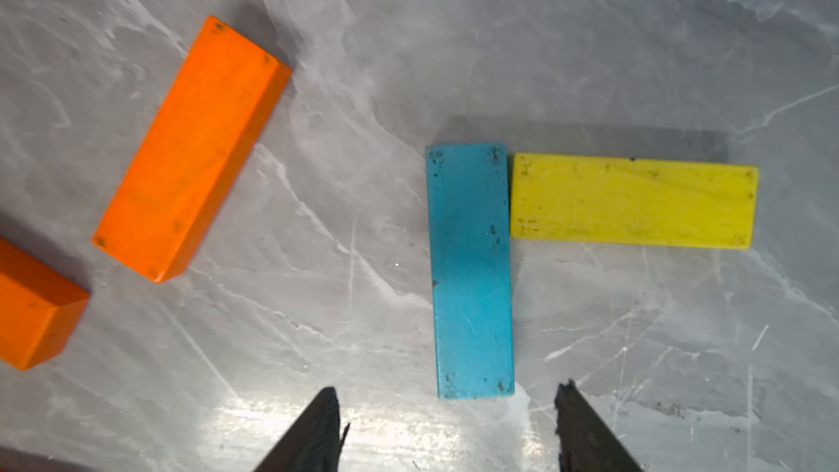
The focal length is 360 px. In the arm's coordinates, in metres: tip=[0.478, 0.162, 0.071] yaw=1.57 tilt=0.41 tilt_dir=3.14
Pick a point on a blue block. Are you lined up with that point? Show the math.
Blue block: pixel (472, 272)
Spot straight below the gripper: (451, 342)
Gap right in the image ≈ 0.007 m
Gap up in the image ≈ 0.025 m
Image right, in the arm's axes = (cos(yaw), sin(yaw)) = (cos(1.57), sin(1.57)) = (0.001, 1.000)
Image up, in the arm's axes = (-sin(yaw), cos(yaw)) = (-1.000, 0.001)
Move = gap right × image right + gap up × image up = 0.007 × (0.001, 1.000) + 0.025 × (-1.000, 0.001) = (-0.025, 0.007) m
Goal = tip + move = (0.478, 0.162) + (-0.025, 0.007) = (0.453, 0.169) m
Distance to move = √((-0.025)² + 0.007²) = 0.026 m
Lined up (within 0.02 m)? 0.026 ≥ 0.02, so no
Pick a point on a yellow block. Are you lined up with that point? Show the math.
Yellow block: pixel (633, 200)
Spot straight below the gripper: (451, 342)
Gap right in the image ≈ 0.066 m
Gap up in the image ≈ 0.051 m
Image right, in the arm's axes = (cos(yaw), sin(yaw)) = (cos(1.57), sin(1.57)) = (0.001, 1.000)
Image up, in the arm's axes = (-sin(yaw), cos(yaw)) = (-1.000, 0.001)
Move = gap right × image right + gap up × image up = 0.066 × (0.001, 1.000) + 0.051 × (-1.000, 0.001) = (-0.051, 0.066) m
Goal = tip + move = (0.478, 0.162) + (-0.051, 0.066) = (0.427, 0.228) m
Distance to move = √((-0.051)² + 0.066²) = 0.083 m
Lined up (within 0.02 m)? 0.083 ≥ 0.02, so no
